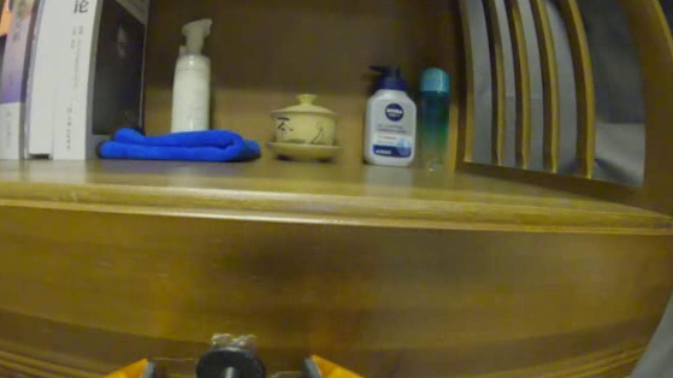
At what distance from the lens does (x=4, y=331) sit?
110 mm

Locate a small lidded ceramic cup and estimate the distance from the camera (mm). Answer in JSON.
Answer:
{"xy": [305, 124], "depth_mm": 404}

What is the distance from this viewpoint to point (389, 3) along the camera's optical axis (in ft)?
1.581

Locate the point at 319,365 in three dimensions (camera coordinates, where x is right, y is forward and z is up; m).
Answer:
(-0.003, 0.129, -0.073)

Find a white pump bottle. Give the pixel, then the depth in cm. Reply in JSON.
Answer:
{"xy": [193, 82], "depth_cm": 41.6}

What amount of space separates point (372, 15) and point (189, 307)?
0.493 metres

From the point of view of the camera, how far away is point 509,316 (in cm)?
14.5

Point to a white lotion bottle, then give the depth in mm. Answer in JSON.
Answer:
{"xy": [391, 122], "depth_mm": 461}

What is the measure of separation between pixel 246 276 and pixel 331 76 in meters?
0.413

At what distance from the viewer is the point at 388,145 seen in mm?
463

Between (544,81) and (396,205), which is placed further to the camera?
(544,81)

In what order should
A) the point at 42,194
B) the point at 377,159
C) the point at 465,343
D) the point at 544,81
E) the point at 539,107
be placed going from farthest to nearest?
1. the point at 377,159
2. the point at 539,107
3. the point at 544,81
4. the point at 465,343
5. the point at 42,194

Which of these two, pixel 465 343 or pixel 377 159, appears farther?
pixel 377 159

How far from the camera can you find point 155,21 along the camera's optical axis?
439mm

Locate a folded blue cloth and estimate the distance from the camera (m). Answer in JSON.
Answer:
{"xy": [178, 147], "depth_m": 0.324}

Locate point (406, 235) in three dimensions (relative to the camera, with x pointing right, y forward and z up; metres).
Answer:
(0.024, 0.131, -0.018)

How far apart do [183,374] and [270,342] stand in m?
0.039

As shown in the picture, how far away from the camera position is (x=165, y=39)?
1.460ft

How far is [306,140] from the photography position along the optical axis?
407mm

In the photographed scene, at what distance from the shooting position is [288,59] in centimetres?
47.4
